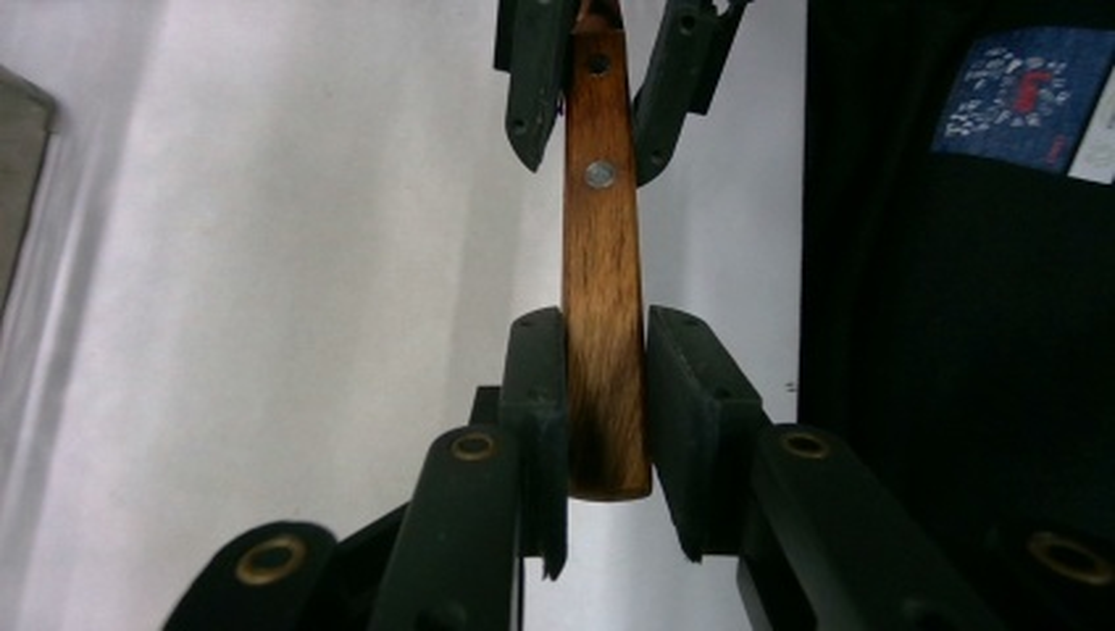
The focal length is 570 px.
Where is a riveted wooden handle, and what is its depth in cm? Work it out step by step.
Position in the image: (600, 293)
Edge pixels: (564, 262), (638, 259)
Apparent span = √((638 − 564)² + (262 − 259)²) = 74 px
Actual span ≈ 1.2 cm
Depth = focal length × actual span ÷ apparent span = 570 × 1.2 ÷ 74 = 9.2 cm
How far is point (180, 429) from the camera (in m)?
0.17
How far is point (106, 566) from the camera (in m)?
0.17
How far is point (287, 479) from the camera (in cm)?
16.8
